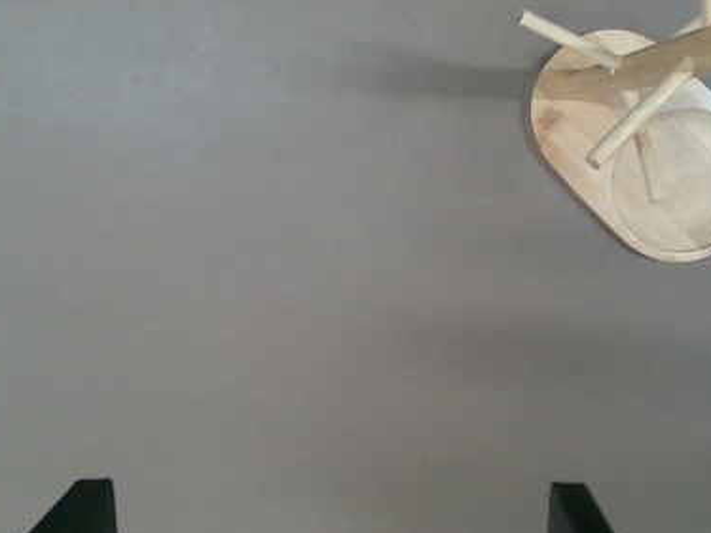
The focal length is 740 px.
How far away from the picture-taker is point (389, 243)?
628 mm

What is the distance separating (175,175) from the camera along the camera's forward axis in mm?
623

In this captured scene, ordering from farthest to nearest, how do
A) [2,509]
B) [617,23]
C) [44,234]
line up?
1. [2,509]
2. [44,234]
3. [617,23]

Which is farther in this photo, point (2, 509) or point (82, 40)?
point (2, 509)

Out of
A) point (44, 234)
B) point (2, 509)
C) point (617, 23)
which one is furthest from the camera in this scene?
point (2, 509)

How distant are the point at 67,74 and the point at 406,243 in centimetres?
31.6

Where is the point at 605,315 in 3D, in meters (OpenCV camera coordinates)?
(0.218, 0.043, 0.634)

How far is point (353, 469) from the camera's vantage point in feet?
2.171

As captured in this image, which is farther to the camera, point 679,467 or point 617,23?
point 679,467

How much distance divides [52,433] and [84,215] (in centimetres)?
19.8

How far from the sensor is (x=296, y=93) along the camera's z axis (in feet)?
2.001

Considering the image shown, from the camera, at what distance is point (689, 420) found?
646 mm

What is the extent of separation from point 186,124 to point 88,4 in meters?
0.125

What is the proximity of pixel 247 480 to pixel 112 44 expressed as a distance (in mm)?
394

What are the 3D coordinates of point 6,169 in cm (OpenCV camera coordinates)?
(-29.5, -8.2, 62.5)

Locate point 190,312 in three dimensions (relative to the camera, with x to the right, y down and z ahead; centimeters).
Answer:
(-14.2, 3.9, 64.1)

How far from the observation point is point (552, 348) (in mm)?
639

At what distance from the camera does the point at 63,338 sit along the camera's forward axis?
0.648 meters

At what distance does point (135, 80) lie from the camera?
2.005 ft

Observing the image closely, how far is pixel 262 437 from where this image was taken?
65.9 centimetres

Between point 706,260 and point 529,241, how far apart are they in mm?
154

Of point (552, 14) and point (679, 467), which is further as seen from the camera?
point (679, 467)

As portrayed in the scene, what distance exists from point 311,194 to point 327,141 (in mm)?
46
